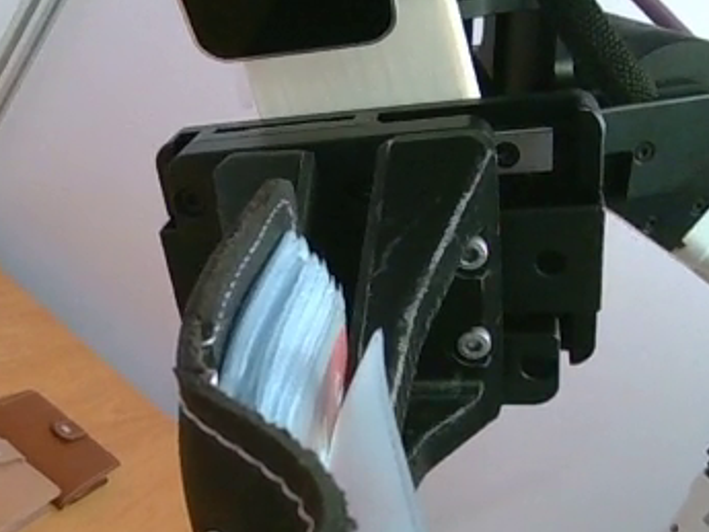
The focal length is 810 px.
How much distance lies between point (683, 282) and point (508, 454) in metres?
0.23

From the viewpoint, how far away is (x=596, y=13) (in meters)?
0.25

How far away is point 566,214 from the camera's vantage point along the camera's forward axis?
186 millimetres

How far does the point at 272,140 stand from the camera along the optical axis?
178 mm

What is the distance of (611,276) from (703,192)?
0.49 m

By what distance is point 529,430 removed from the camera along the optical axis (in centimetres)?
79.2

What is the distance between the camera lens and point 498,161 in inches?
7.29

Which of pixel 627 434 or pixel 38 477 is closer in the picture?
pixel 38 477

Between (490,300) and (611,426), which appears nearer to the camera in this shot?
(490,300)

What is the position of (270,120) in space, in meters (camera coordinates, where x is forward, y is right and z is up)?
(0.195, -0.021, 0.035)

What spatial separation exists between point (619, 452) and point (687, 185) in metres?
0.57

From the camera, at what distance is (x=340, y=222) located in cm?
16.5

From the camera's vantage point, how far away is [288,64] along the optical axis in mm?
189

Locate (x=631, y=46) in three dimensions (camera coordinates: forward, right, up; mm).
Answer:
(267, 85, 68)

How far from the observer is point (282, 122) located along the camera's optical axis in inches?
7.56

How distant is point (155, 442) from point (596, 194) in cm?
65.0

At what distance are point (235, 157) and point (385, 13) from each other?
0.136 ft

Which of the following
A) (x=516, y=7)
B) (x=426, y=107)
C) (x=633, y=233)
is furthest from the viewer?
(x=633, y=233)

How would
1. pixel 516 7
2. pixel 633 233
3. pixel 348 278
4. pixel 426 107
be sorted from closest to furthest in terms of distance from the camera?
pixel 348 278, pixel 426 107, pixel 516 7, pixel 633 233

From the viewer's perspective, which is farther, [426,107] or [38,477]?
[38,477]

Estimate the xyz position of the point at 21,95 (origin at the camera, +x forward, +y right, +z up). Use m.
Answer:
(0.875, -0.370, 0.190)

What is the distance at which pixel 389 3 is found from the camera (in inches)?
6.33

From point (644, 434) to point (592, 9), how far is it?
0.61 metres
